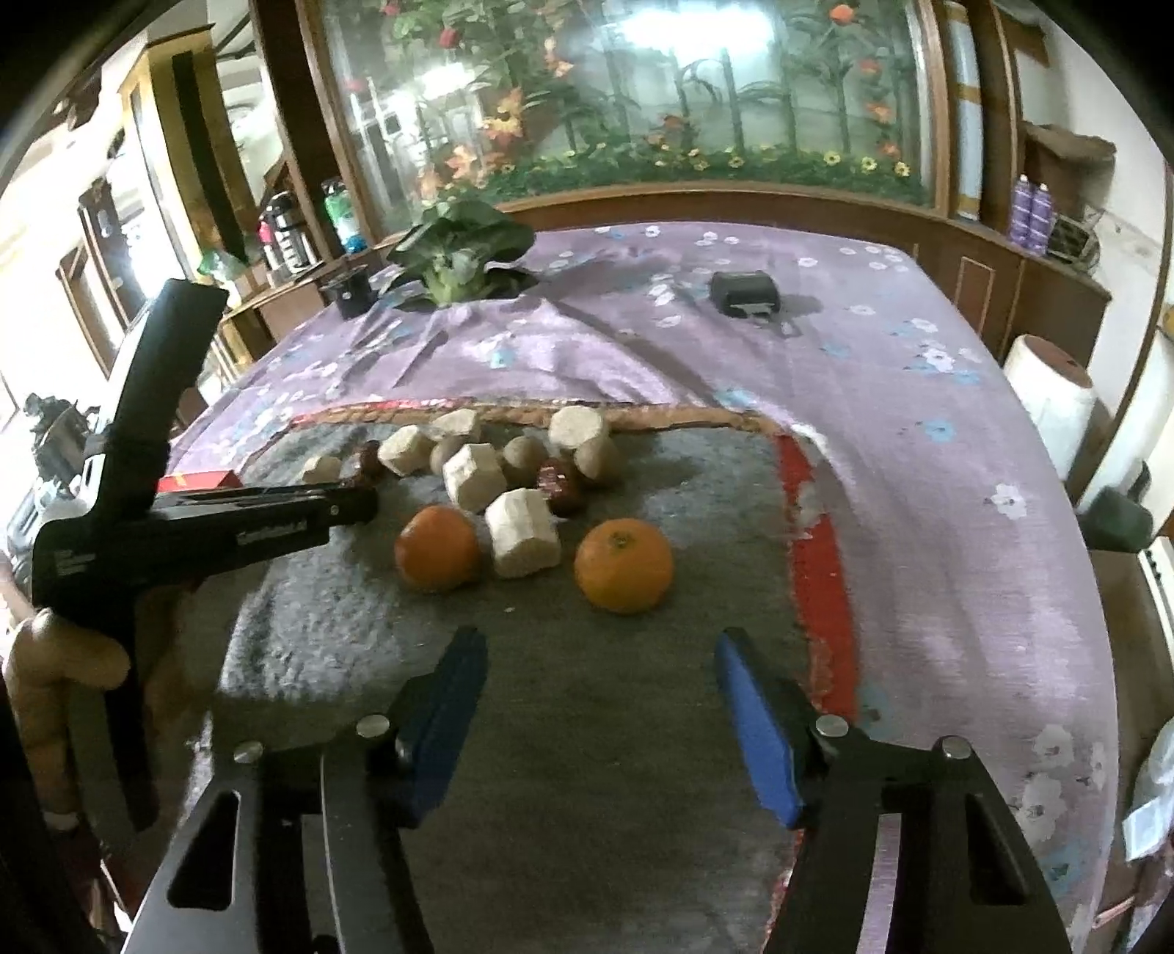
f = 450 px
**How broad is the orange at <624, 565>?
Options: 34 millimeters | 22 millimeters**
34 millimeters

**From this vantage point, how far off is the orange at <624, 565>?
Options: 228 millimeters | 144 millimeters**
144 millimeters

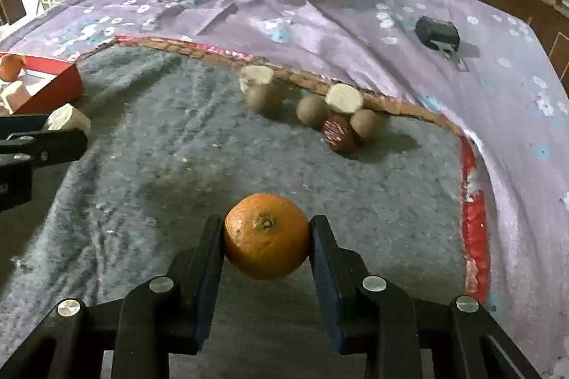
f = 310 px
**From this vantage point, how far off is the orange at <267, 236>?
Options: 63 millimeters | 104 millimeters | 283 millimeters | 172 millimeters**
104 millimeters

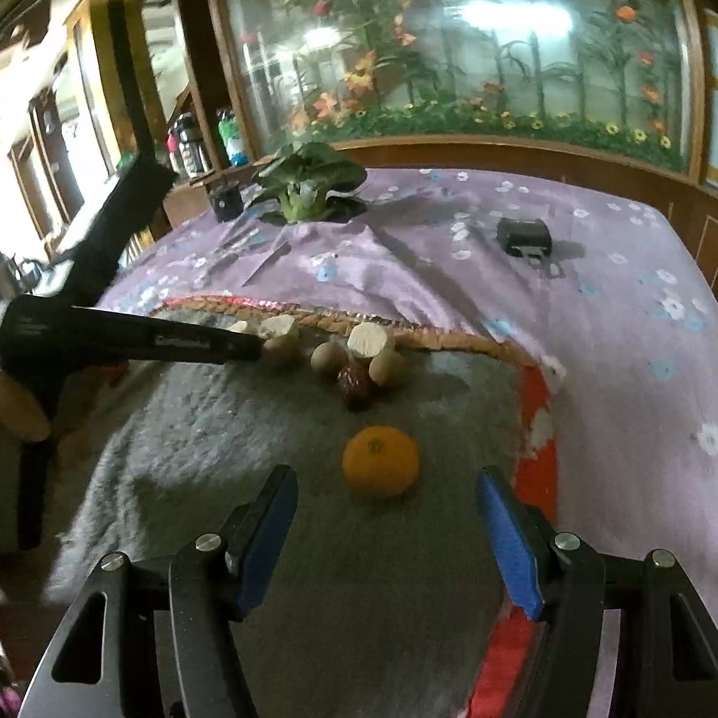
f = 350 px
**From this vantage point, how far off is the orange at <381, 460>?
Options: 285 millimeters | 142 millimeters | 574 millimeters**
142 millimeters

